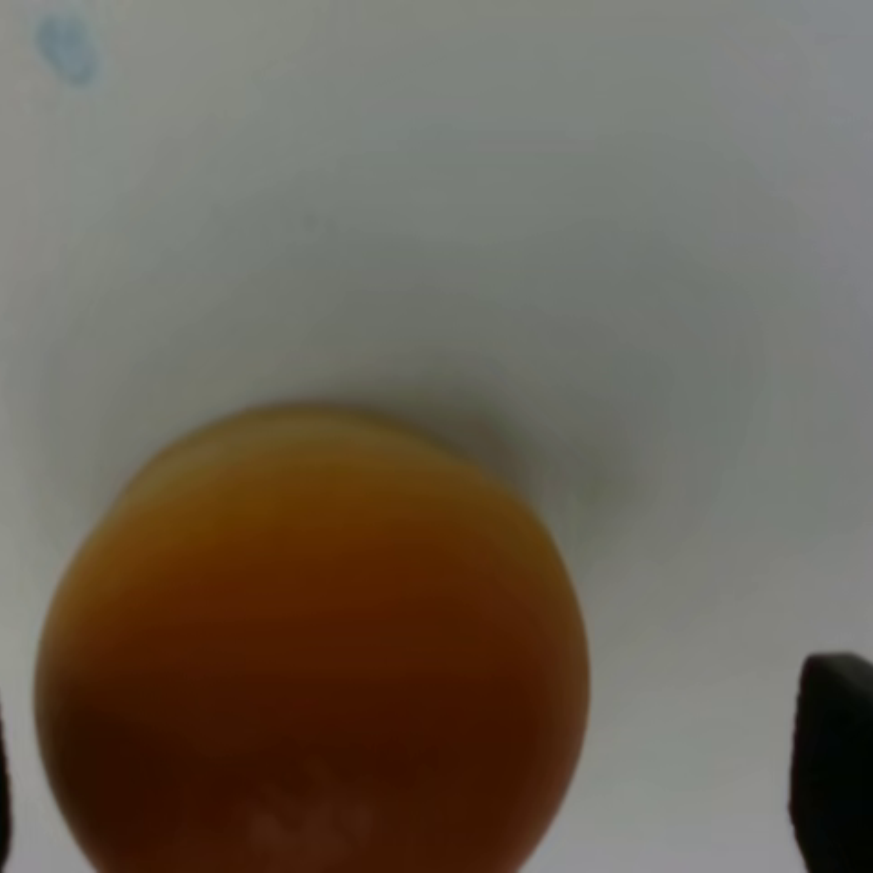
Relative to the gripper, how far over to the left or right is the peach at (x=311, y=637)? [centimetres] left 1.0
